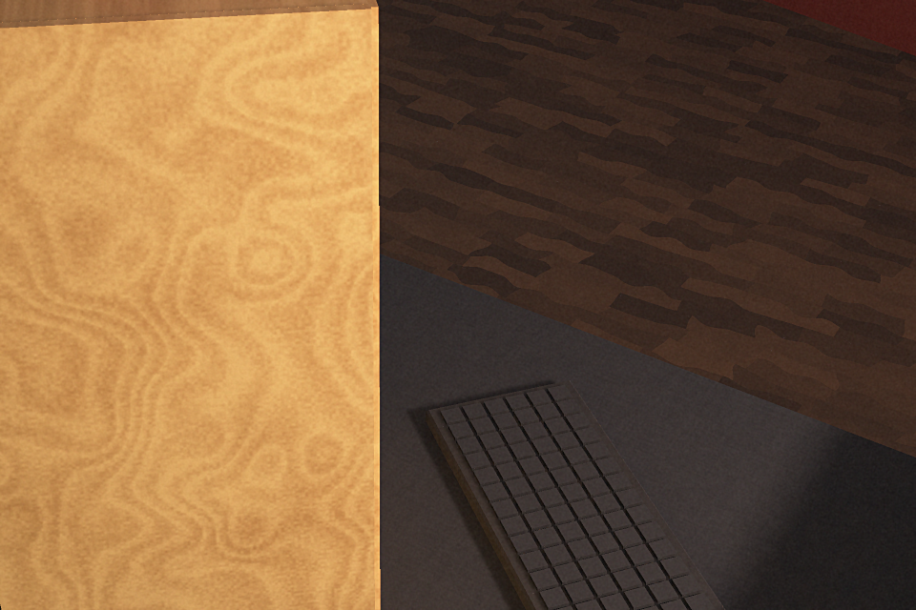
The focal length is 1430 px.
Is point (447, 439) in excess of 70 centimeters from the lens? yes
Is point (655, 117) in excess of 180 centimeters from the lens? yes
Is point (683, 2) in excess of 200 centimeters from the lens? yes
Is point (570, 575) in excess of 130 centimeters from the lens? no
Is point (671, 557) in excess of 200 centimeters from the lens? no
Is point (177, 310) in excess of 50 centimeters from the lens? yes
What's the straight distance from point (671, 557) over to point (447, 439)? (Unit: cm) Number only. 20.6
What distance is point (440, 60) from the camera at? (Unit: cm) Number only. 385.9
